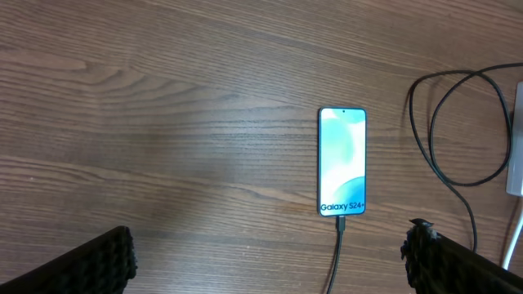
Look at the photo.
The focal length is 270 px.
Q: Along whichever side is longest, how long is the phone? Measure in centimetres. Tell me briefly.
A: Best guess, 15.7cm.
